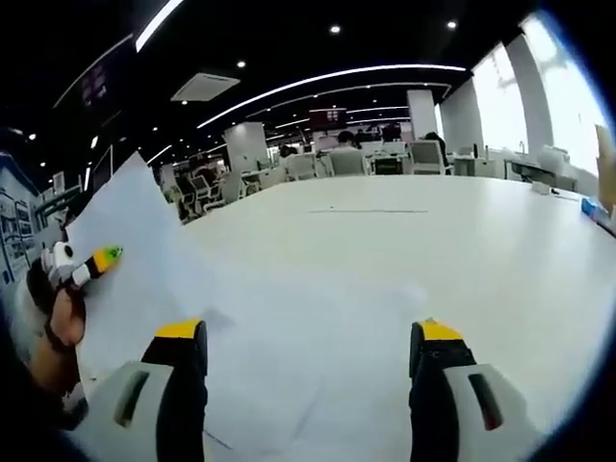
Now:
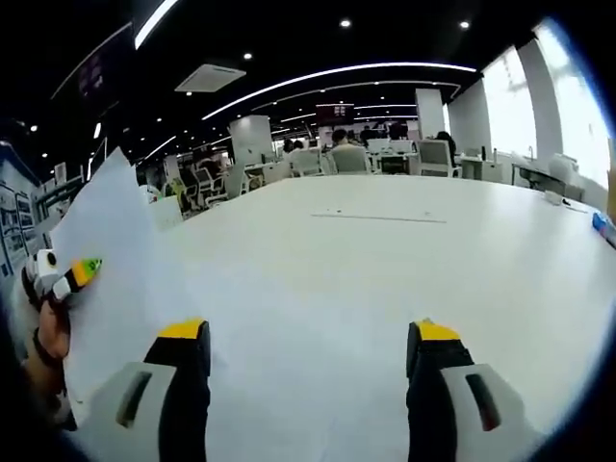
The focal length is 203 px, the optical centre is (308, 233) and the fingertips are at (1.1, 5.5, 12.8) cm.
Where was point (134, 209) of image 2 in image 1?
[151, 206]
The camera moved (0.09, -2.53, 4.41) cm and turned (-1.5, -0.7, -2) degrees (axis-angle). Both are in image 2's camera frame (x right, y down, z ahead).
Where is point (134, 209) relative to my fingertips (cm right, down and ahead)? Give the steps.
Same point in image 1: (151, 206)
Lens distortion: too large to triangulate
Depth ≈ 19.5 cm
Right of the camera ≈ -23.2 cm
Down from the camera ≈ -3.2 cm
Offset = (right, down, depth) - fingertips = (-23.2, -3.2, 19.5) - (1.1, 5.5, 12.8) = (-24.3, -8.7, 6.7) cm
Would the fingertips close on that exact spot? no
